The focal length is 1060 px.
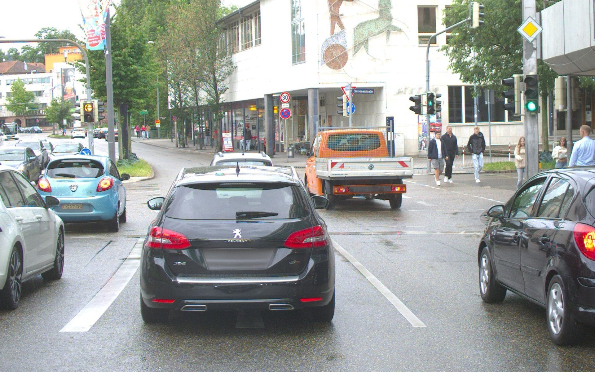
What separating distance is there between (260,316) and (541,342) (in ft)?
7.79

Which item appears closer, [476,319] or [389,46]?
[476,319]

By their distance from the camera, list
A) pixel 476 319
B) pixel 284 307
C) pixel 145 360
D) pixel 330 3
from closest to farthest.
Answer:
pixel 145 360
pixel 284 307
pixel 476 319
pixel 330 3

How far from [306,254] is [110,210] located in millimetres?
11547

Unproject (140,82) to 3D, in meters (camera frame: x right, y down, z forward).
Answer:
(-7.01, -4.46, 47.97)

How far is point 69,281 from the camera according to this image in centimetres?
1314

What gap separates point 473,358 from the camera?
27.0ft

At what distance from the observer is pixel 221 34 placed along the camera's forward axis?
3027 inches

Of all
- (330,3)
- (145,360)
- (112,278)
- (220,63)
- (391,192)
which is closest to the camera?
(145,360)

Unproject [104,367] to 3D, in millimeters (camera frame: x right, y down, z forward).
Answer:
(-1410, 1360, 7854)

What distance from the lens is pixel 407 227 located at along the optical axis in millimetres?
21008

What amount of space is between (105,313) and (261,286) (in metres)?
2.35

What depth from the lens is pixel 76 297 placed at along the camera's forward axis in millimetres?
11720

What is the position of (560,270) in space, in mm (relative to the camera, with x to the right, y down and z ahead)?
(2021, 670, 8108)

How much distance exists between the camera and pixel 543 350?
28.1 feet

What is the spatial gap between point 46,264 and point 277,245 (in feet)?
12.9

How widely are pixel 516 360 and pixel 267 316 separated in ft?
6.72

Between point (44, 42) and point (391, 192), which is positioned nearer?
point (391, 192)

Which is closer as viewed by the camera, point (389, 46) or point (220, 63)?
point (389, 46)

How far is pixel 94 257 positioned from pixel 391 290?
5.66 m

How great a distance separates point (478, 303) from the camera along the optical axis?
36.9 feet

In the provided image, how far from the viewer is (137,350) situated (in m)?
8.66

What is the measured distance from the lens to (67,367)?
25.8 feet
